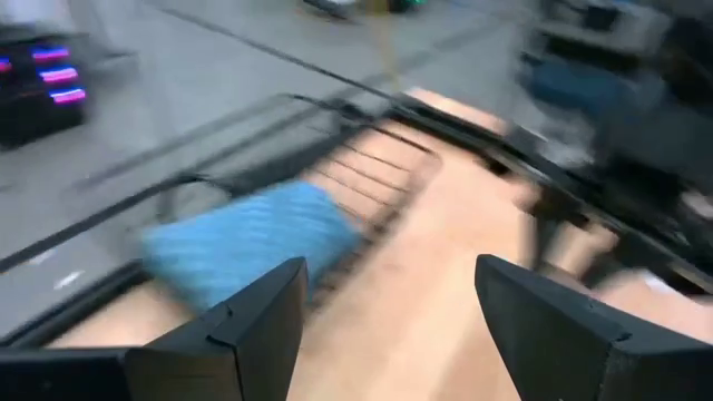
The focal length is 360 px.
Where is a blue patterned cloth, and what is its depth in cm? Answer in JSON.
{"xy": [214, 251], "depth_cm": 31.2}
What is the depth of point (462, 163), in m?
0.625
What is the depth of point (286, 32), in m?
3.590
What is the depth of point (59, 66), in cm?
187.6
